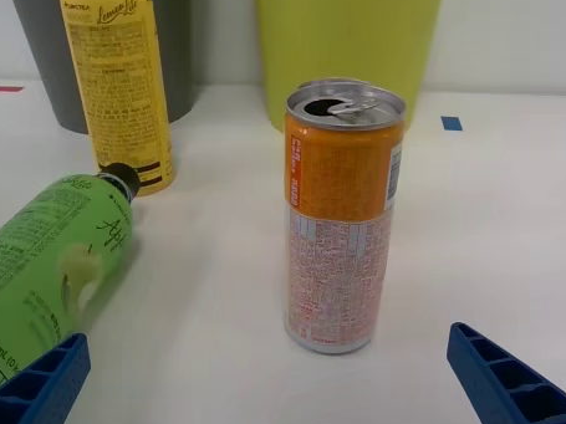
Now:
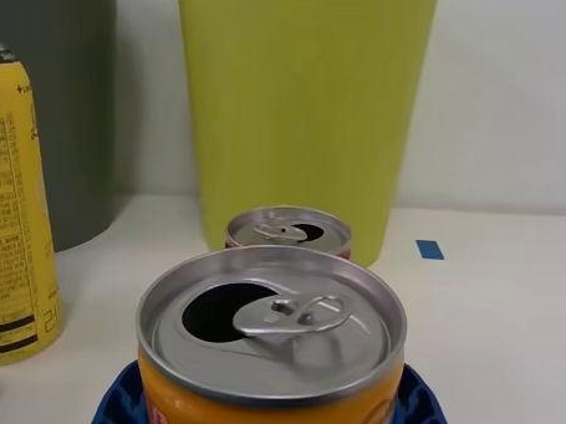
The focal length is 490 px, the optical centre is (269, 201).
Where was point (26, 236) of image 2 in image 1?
[154, 106]
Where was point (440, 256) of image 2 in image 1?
[460, 128]
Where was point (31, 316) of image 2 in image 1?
[158, 162]
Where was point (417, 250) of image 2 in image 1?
[441, 124]
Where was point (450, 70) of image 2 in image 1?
out of view
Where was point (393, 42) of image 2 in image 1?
out of view
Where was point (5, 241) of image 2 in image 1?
[142, 108]
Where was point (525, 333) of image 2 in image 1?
[516, 179]
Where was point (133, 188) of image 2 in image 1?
[206, 80]
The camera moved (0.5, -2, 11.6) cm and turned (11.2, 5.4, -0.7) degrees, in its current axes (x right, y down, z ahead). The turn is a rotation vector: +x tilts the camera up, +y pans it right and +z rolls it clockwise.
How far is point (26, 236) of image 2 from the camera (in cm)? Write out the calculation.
In image 1: (154, 106)
Lens distortion: small
Corrected for the turn = (154, 106) rotated by (-11.2, -5.4, 0.7) degrees = (107, 200)
Shift in x = 107 - 26 = 81 px
Pixels from centre = 107 - 269 = -162 px
Depth = (focal length · move right - pixels from centre · move ahead) / shift = (490 · 0.5 - (-162) · 11.6) / 81 = (245 - (-1879.2)) / 81 = 2124.2 / 81 = 26.2 cm
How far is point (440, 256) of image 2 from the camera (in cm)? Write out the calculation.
In image 1: (460, 128)
Lens distortion: small
Corrected for the turn = (460, 128) rotated by (-11.2, -5.4, 0.7) degrees = (407, 227)
Shift in x = 407 - 440 = -33 px
Pixels from centre = 407 - 269 = 138 px
Depth = (focal length · move right - pixels from centre · move ahead) / shift = (490 · 0.5 - 138 · 11.6) / (-33) = (245 - 1600.8) / (-33) = -1355.8 / (-33) = 41.1 cm
